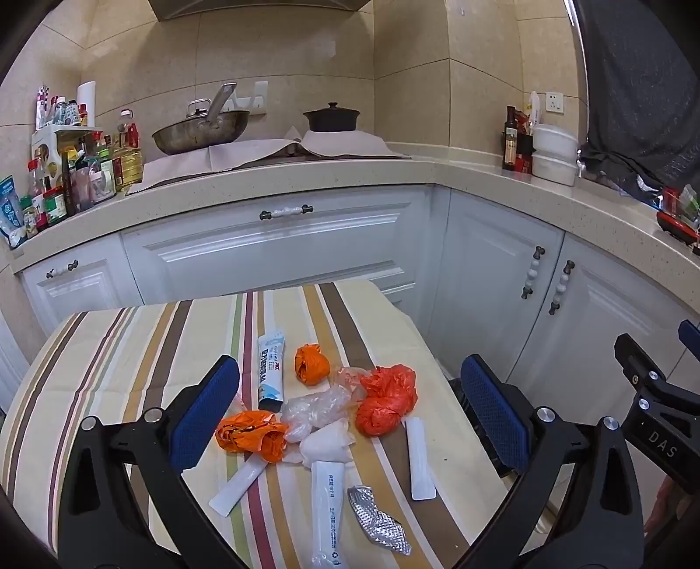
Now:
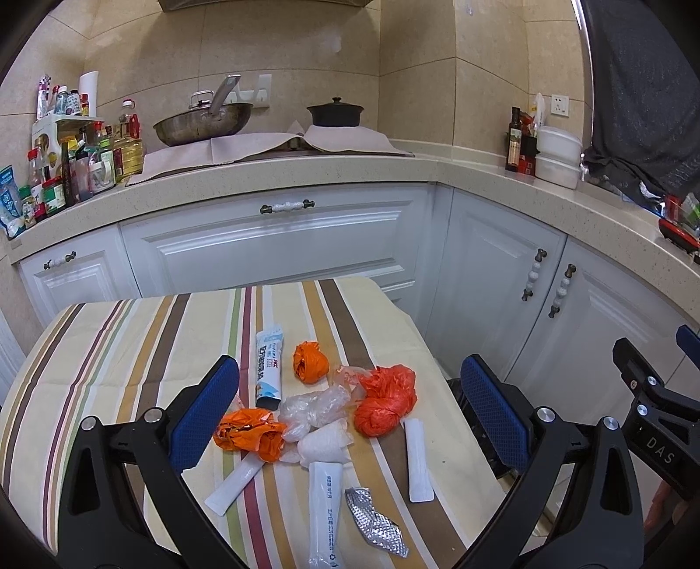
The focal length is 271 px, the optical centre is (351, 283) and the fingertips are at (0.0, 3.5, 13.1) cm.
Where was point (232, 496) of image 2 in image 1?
[235, 497]
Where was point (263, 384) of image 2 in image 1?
[265, 386]
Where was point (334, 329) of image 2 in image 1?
[334, 332]
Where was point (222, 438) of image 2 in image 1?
[225, 440]
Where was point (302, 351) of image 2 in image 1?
[303, 353]
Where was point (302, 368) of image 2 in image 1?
[303, 370]
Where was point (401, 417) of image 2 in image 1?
[402, 416]
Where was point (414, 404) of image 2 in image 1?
[415, 403]
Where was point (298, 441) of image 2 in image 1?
[300, 441]
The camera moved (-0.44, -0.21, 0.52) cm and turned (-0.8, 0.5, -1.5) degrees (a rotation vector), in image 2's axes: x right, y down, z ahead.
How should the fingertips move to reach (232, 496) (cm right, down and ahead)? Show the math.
In image 1: (235, 497)
Lens distortion: too large to triangulate
Depth by eye: about 17.1 cm
Right of the camera: about -10.9 cm
Down from the camera: about 19.5 cm
Offset = (right, down, depth) - fingertips = (-10.9, 19.5, 17.1) - (0.0, 3.5, 13.1) = (-10.9, 16.0, 4.0) cm
If I closed now, would that point be between the fingertips? no
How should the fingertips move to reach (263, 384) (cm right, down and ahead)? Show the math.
In image 1: (265, 386)
Lens distortion: small
Without the rotation = (265, 386) rotated by (0.8, -0.5, 1.5) degrees = (260, 380)
Shift in y = 380 - 384 = -4 px, too small to triangulate
Depth by eye: about 26.5 cm
Right of the camera: about -9.4 cm
Down from the camera: about 10.8 cm
Offset = (right, down, depth) - fingertips = (-9.4, 10.8, 26.5) - (0.0, 3.5, 13.1) = (-9.4, 7.3, 13.4) cm
If I closed now, would that point be between the fingertips? no
